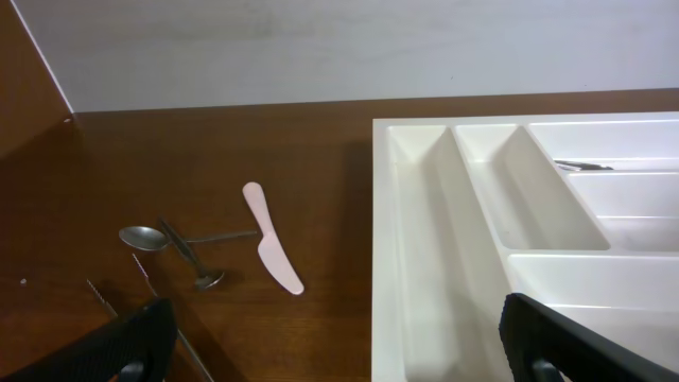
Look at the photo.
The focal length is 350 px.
Question: Suppose you drive the end effector forward by 9 cm. Would you still come up short of the utensil at column 208, row 279?
Answer: Yes

Question: Suppose you drive the end effector forward by 20 cm. Would you still come up short of the handle at column 253, row 192?
Answer: Yes

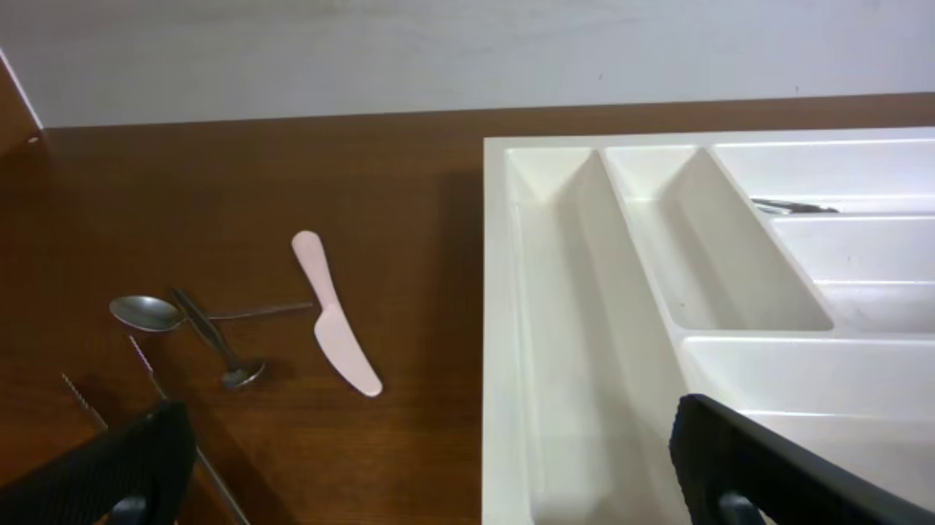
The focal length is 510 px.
Question: Suppose you drive the end effector forward by 10 cm. Would you still come up short of the handle at column 307, row 246?
Answer: Yes

Question: Suppose you drive the end effector forward by 10 cm. Would you still come up short of the white plastic utensil at column 335, row 338?
Answer: Yes

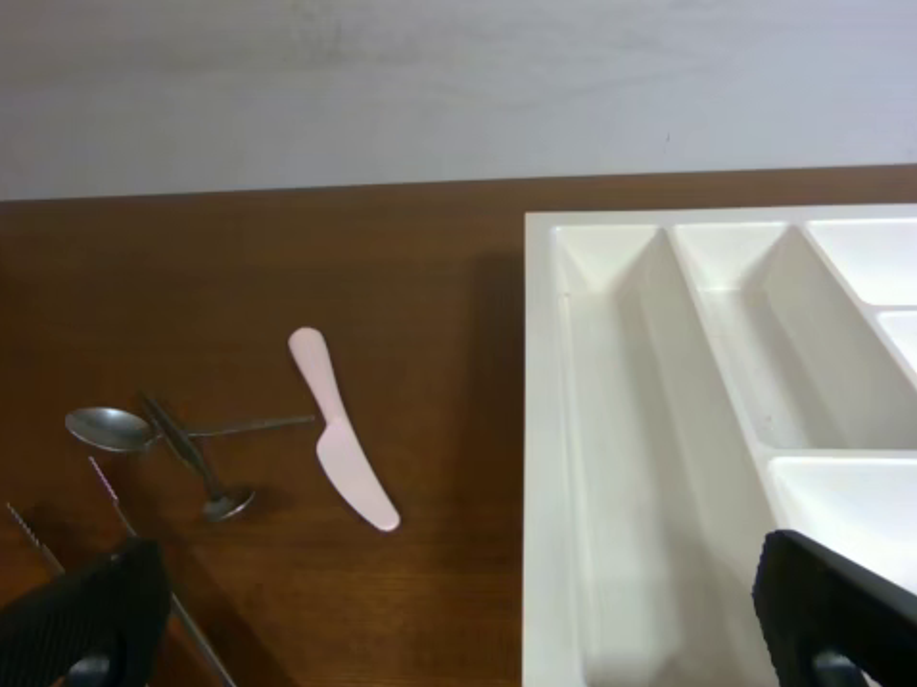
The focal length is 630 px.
Question: Suppose you drive the end effector forward by 41 cm. Would you still come up short of the white plastic utensil at column 342, row 459?
Answer: No

Question: Suppose you drive the end effector forward by 40 cm. Would you still come up short of the handle at column 307, row 346?
Answer: No

